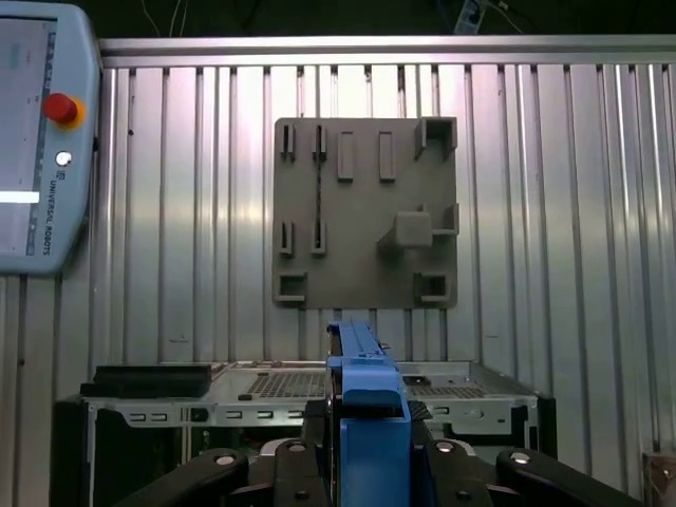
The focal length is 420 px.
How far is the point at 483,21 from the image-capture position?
4.465ft

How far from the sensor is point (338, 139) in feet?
1.543

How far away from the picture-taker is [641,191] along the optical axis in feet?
1.601

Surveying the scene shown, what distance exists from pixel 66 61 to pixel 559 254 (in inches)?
23.19

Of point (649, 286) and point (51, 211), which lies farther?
point (649, 286)

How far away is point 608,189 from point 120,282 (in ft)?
1.893

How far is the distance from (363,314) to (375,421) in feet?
1.119

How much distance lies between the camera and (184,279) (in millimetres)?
476

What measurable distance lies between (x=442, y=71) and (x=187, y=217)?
1.133ft

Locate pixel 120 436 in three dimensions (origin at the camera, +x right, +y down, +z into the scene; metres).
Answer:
(-0.168, 0.138, 0.324)

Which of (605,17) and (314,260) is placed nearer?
(314,260)

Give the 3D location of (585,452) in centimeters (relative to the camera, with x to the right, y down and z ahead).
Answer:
(28.0, 21.7, 46.4)

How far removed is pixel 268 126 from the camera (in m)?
0.493

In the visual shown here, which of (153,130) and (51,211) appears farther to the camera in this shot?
(153,130)

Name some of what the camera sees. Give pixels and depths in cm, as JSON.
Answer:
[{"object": "ribbed table", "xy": [548, 211], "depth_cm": 48.5}, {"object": "teach pendant", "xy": [43, 137], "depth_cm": 44.8}]

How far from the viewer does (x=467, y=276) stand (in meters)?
0.478

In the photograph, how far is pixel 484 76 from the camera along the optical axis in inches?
19.54

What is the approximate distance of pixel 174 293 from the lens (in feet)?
1.558
